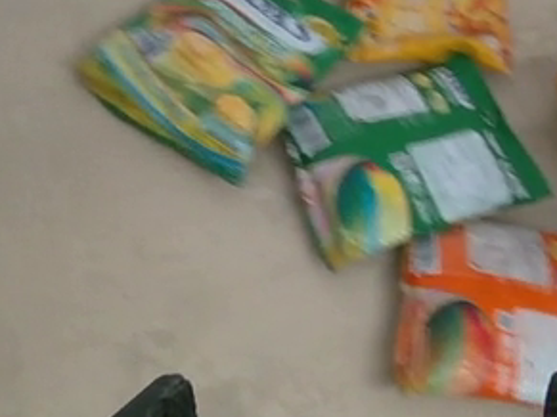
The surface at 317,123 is 0.022 m above the work surface.
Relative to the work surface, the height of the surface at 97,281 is 0.000 m.
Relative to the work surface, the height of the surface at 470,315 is 0.030 m.
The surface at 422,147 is 0.031 m above the work surface.
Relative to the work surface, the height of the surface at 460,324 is 0.030 m.
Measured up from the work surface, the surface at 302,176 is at 0.016 m.
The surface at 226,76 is 0.034 m above the work surface.
